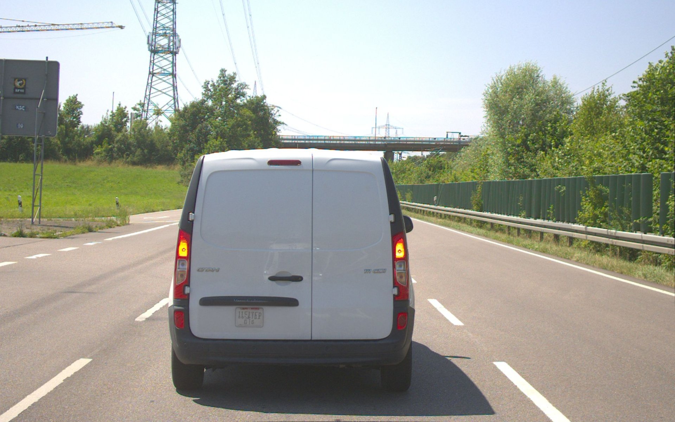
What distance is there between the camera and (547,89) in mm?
54736

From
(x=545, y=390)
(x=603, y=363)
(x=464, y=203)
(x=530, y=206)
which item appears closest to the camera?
(x=545, y=390)

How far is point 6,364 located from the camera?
10137 millimetres

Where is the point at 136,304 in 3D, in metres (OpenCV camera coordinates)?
(-2.53, 1.23, 15.33)

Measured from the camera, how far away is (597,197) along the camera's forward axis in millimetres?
29844

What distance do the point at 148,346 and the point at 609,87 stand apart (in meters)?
37.8

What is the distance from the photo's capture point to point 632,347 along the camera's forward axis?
11.8m

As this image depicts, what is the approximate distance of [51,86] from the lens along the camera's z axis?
4022 centimetres

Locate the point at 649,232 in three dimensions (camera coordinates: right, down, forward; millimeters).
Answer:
(6544, 525, 25100)

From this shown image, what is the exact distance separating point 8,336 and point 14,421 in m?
4.56

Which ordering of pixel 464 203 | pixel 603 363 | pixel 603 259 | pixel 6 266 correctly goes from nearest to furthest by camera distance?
pixel 603 363
pixel 6 266
pixel 603 259
pixel 464 203

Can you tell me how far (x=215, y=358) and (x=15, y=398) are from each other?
58.8 inches

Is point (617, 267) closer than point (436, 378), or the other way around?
point (436, 378)

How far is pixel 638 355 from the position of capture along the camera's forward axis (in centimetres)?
1131

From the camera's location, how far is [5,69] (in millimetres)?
40317

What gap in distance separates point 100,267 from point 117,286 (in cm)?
420

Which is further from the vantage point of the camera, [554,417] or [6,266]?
[6,266]

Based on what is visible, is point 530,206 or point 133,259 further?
point 530,206

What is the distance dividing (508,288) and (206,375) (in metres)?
10.8

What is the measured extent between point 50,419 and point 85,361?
250cm

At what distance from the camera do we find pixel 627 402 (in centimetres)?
867

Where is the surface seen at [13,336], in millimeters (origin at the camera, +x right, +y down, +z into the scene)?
(-3236, 1293, 12133)

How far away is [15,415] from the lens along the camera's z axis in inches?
312
